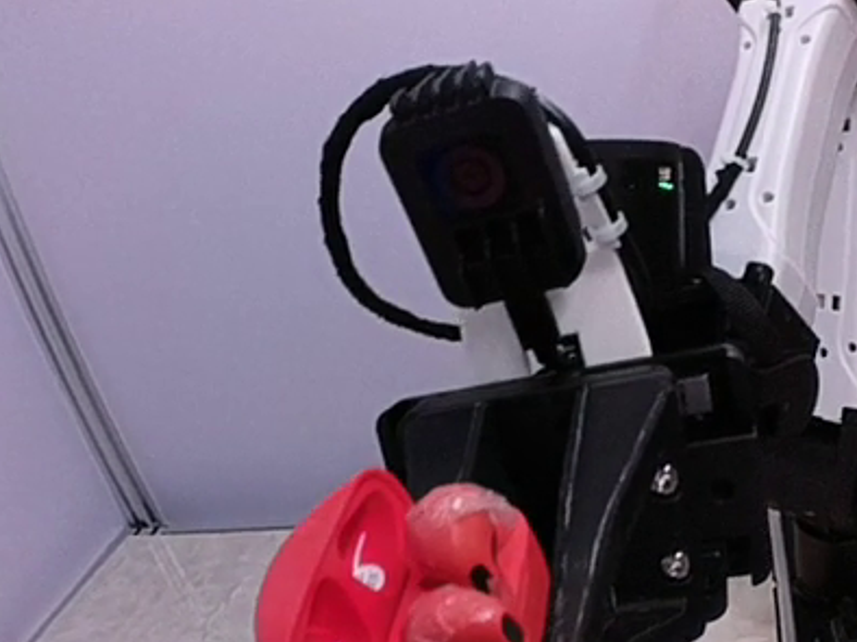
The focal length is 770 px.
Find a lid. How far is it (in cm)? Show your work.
Location: (336, 582)
Opposite edges: (269, 571), (393, 609)
Apparent size = √((393 - 269)² + (609 - 571)²) = 130 px
Real size ≈ 2.1 cm
Depth = focal length · real size / apparent size = 770 · 2.1 / 130 = 12.4 cm
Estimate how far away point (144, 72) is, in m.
0.668
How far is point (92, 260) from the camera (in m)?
0.791
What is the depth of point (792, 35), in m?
0.315
